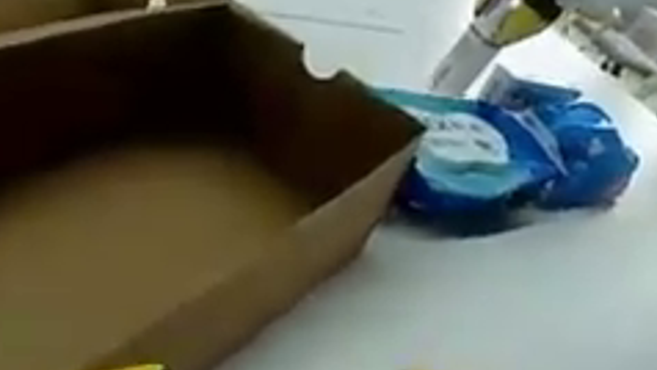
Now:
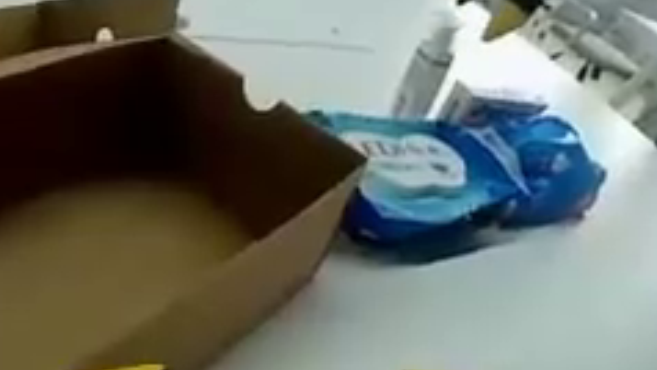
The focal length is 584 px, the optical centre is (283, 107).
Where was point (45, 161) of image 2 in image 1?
[99, 123]
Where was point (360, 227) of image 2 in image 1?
[409, 198]
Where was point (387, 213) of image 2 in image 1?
[436, 186]
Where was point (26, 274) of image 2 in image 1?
[81, 234]
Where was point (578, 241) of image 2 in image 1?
[609, 227]
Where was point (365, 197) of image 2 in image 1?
[417, 168]
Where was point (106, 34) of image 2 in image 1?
[159, 0]
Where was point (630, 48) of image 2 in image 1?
[652, 46]
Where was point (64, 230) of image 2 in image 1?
[118, 192]
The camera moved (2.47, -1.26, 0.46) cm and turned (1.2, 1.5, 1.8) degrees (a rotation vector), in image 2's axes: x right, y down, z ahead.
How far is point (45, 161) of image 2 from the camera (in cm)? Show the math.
Match in image 1: (99, 123)
Lens distortion: too large to triangulate
Depth ≈ 33.2 cm
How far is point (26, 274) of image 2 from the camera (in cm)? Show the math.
Match in image 1: (81, 234)
Lens distortion: too large to triangulate
Depth ≈ 27.7 cm
